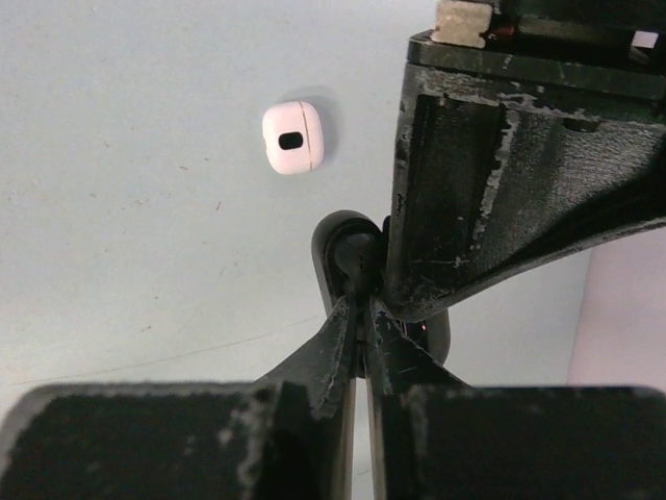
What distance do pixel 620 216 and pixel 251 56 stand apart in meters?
0.298

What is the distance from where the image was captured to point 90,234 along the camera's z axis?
1.065 feet

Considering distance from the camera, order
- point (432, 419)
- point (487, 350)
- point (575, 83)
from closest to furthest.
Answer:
point (432, 419) < point (575, 83) < point (487, 350)

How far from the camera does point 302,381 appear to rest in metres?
0.078

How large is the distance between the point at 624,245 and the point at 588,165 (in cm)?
51.4

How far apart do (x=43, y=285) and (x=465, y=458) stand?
359mm

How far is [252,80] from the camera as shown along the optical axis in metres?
0.338

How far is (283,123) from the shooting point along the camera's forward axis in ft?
1.101

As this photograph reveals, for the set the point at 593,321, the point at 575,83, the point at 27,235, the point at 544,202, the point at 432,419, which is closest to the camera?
the point at 432,419

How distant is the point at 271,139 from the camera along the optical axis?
1.105 feet

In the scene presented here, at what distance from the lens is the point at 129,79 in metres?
0.308

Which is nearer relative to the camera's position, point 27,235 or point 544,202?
point 544,202

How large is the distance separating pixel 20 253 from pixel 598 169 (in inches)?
13.54

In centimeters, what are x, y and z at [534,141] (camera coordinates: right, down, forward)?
(4.6, -2.5, 9.8)

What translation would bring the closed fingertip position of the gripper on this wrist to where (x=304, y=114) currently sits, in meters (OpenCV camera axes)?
(-0.031, -0.120, 0.190)

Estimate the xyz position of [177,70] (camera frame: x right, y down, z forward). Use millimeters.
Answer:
(-107, -125, 318)

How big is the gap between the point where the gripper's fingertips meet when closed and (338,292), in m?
0.011

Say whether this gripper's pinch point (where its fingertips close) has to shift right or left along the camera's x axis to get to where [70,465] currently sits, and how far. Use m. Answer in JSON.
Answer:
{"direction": "left", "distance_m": 0.028}

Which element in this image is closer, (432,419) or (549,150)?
(432,419)

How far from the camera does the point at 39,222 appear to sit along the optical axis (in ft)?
1.019

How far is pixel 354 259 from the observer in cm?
14.9

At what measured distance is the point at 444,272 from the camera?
128 millimetres

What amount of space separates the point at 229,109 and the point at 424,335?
0.255 meters

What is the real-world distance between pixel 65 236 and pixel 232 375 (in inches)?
6.74

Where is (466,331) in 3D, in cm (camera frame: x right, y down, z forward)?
(15.2, 9.3, 49.8)

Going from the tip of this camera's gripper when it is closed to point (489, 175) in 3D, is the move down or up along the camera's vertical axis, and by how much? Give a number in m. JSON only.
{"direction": "up", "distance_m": 0.035}

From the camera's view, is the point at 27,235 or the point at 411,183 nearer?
the point at 411,183
